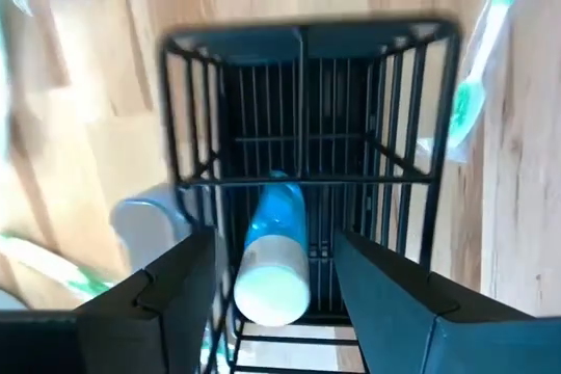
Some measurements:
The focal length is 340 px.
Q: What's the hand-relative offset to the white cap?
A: 2 millimetres to the left / 5 millimetres down / 12 millimetres back
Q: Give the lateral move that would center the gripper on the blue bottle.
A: 2 millimetres to the right
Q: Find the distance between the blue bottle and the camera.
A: 129 millimetres
